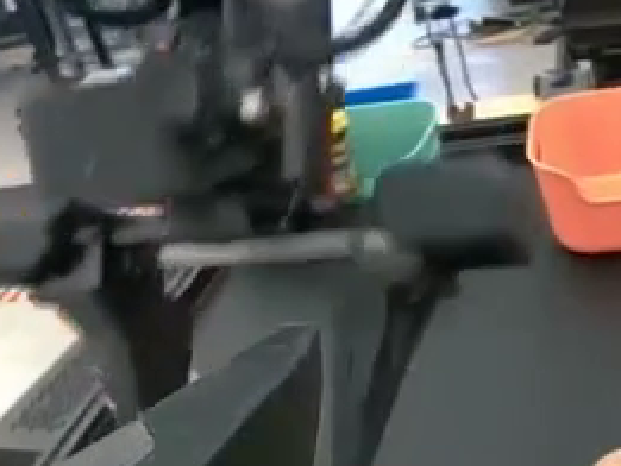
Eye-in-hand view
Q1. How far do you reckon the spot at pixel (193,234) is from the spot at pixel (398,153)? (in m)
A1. approximately 0.495 m

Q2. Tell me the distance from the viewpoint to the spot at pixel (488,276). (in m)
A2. approximately 0.570 m

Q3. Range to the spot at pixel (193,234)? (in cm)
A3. approximately 25.9 cm

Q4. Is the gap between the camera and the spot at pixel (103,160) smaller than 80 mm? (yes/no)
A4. no

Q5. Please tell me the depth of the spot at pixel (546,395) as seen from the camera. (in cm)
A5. approximately 44.5 cm

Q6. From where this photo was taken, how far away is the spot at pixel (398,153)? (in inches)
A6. approximately 28.9 in

